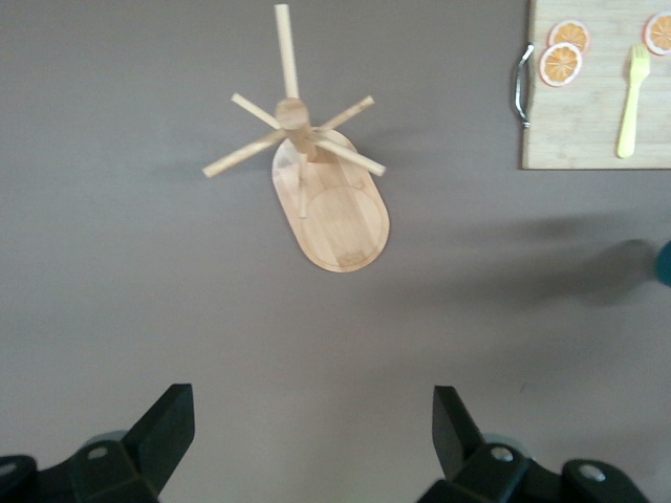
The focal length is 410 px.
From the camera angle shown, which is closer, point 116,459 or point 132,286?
point 116,459

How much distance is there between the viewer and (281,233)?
24.10 inches

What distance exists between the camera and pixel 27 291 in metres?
0.61

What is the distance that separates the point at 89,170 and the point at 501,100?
61.3 centimetres

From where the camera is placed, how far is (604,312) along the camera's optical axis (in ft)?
2.13

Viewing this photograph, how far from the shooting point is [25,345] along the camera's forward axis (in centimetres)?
62.2

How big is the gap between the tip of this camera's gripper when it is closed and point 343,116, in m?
0.35

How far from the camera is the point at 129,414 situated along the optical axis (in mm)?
646

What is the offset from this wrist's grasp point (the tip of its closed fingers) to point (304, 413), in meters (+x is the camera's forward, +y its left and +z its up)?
(0.491, 0.045, -0.192)

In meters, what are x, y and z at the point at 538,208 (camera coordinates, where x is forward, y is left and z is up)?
(0.620, -0.306, 0.074)

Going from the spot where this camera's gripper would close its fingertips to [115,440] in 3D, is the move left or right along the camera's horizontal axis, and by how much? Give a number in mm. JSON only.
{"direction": "left", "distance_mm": 54}

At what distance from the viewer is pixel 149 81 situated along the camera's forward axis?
1.884ft

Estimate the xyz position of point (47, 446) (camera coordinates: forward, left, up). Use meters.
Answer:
(0.648, 0.468, -0.307)

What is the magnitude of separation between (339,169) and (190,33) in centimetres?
28.3

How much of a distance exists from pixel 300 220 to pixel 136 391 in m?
0.38

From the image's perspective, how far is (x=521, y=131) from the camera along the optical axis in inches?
23.73

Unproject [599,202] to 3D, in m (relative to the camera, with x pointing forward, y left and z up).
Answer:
(0.623, -0.402, 0.082)

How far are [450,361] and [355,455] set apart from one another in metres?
0.22

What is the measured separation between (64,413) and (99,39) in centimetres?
56.9

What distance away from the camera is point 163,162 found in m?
0.59

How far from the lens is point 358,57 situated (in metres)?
0.58

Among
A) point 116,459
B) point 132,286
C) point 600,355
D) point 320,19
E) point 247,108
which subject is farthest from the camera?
point 600,355

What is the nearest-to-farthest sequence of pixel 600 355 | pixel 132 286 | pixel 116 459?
pixel 116 459, pixel 132 286, pixel 600 355

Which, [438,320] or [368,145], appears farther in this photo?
[438,320]

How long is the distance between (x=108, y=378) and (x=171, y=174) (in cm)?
33.7

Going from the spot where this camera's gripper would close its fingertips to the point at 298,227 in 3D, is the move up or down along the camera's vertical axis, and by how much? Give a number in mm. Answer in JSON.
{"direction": "up", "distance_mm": 104}
